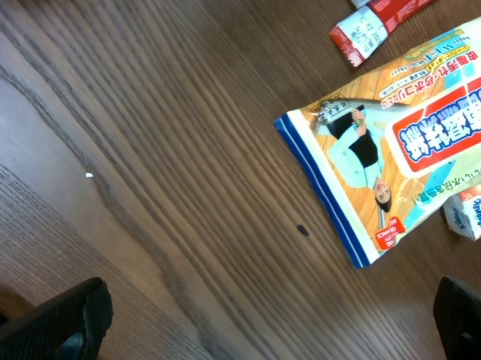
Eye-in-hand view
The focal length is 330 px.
(1) In the image, to point at the snack bag @ (x=478, y=109), up or down for the end effector?
Solution: To face the snack bag @ (x=478, y=109) head-on, the arm should shift in its camera frame up.
(2) how much further does the gripper need to advance to be level with the snack bag @ (x=478, y=109)
Solution: The approach-axis offset between the TCP and the snack bag @ (x=478, y=109) is 16.1 cm.
(3) How far left/right must the TCP travel to sit in line with the snack bag @ (x=478, y=109)?
Solution: Laterally, the snack bag @ (x=478, y=109) lies away from the gripper tips by 14.8 cm to the right.
